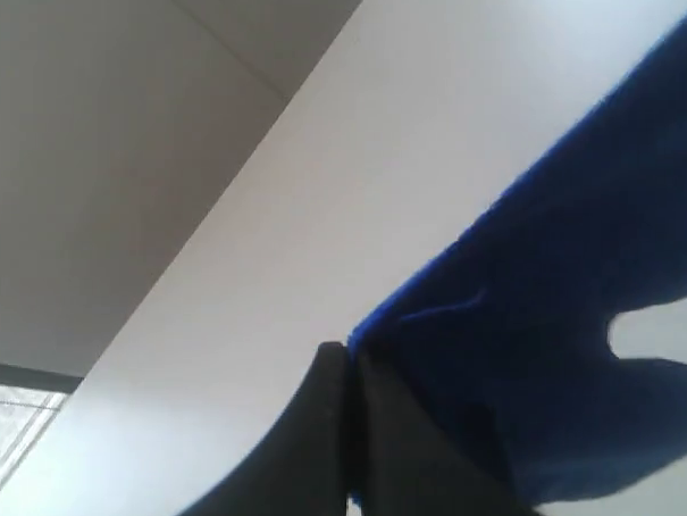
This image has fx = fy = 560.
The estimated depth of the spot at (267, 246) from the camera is 28.3 in.
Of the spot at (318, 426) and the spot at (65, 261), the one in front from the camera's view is the spot at (318, 426).
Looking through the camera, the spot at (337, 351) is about 4.3 in away.
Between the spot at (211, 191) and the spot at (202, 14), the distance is 15.2 in.
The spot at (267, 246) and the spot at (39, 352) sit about 30.4 in from each other.
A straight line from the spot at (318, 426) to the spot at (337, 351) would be 1.1 in long.
